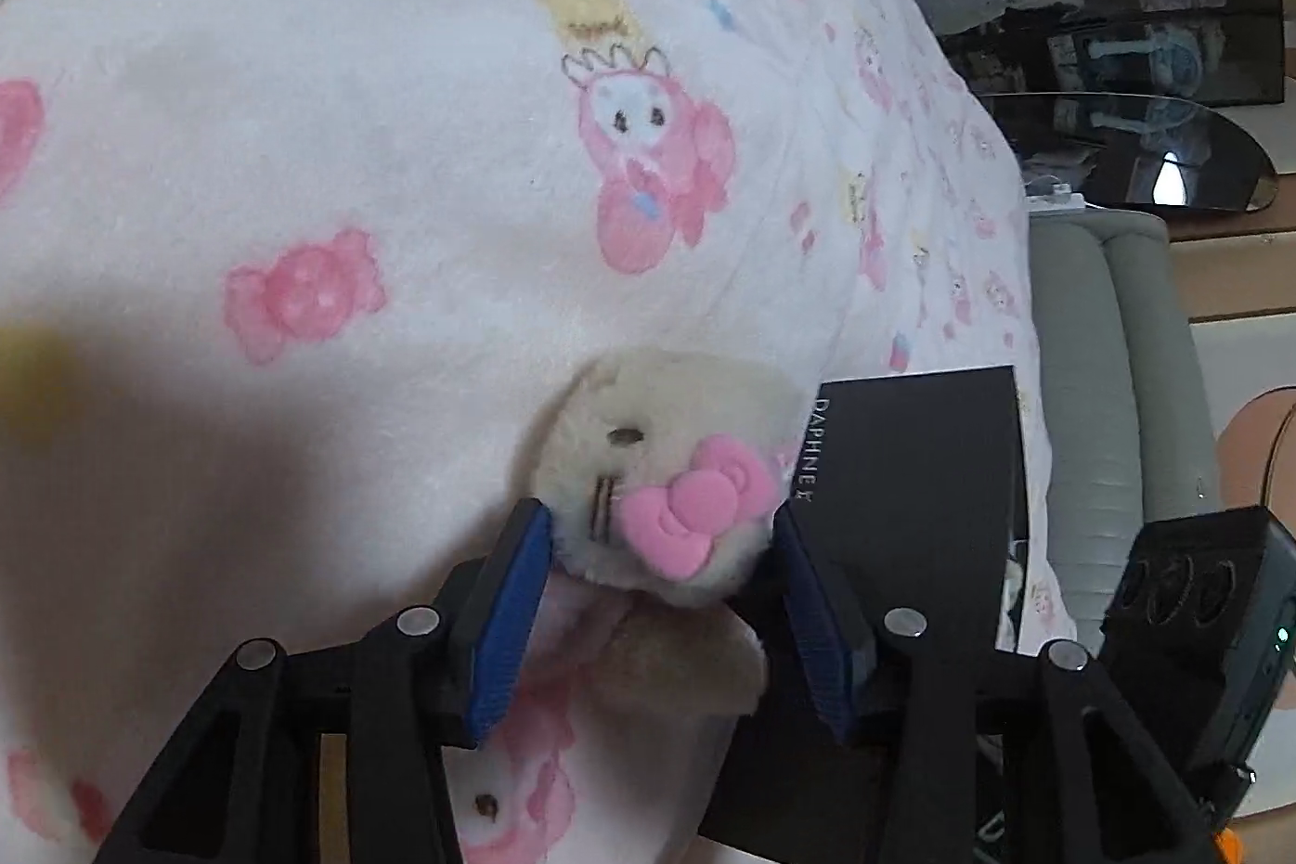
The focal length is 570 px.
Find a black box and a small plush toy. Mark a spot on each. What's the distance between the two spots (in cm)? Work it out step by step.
Black box: at (913, 488), depth ≈ 23.3 cm
Small plush toy: at (662, 479), depth ≈ 11.0 cm
Offset across the image ≈ 11.8 cm
Depth offset = 23.3 - 11.0 = 12.3 cm
Straight-line distance = sqrt(offset across the image^2 + depth offset^2) = sqrt(11.8^2 + 12.3^2) = 17.0 cm
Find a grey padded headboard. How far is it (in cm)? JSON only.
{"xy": [1117, 358], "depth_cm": 99.0}
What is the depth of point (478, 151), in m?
0.119
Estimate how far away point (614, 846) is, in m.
0.142
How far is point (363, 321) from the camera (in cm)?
9.6
